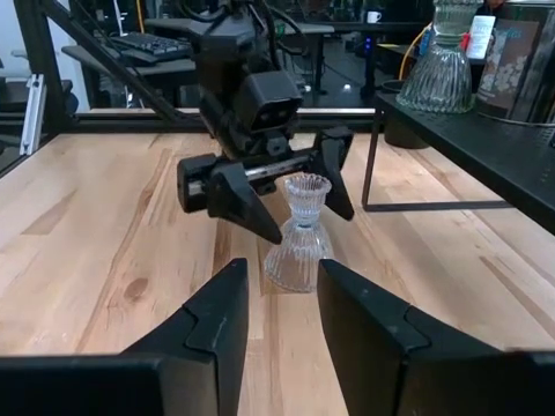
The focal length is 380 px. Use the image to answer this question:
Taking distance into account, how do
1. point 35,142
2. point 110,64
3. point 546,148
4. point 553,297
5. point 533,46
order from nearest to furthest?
point 546,148 → point 533,46 → point 553,297 → point 35,142 → point 110,64

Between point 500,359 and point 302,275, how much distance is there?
305 mm

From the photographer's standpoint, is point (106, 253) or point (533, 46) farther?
point (106, 253)

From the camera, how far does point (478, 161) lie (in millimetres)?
257

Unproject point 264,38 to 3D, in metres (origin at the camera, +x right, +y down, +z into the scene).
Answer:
(-0.013, -0.163, 0.360)

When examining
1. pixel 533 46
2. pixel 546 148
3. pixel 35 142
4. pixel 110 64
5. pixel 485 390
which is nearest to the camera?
pixel 485 390

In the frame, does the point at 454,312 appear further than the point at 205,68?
No

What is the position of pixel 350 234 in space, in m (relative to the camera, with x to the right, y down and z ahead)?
(0.081, 0.029, 0.425)

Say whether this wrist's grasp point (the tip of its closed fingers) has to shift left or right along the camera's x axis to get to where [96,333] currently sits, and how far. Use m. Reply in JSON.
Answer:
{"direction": "left", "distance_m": 0.144}

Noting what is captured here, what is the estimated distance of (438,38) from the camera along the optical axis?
1.177 feet

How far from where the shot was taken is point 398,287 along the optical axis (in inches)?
13.74

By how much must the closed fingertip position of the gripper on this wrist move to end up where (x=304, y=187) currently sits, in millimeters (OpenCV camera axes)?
(21, -37, 223)

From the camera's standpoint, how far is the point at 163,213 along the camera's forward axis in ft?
1.473

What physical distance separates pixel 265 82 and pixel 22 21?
1.794 ft

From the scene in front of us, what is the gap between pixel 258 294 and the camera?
1.086 feet

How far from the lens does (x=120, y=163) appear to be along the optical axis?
57.9cm

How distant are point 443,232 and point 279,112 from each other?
236 millimetres

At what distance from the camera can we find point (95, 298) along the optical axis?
0.313m

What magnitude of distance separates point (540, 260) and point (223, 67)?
369mm

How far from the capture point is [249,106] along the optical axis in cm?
33.8

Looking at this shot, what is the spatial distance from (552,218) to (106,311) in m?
0.310

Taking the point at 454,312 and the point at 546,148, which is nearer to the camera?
the point at 546,148

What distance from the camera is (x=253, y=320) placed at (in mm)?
303

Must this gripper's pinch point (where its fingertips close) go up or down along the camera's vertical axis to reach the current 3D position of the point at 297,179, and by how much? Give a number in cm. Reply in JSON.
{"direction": "up", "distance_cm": 4.4}

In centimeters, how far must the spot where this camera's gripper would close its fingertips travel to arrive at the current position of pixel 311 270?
23.4

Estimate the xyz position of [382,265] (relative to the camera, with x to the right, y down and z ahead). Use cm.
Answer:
(10.2, 5.6, 37.8)

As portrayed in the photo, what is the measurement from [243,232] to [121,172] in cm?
24.8
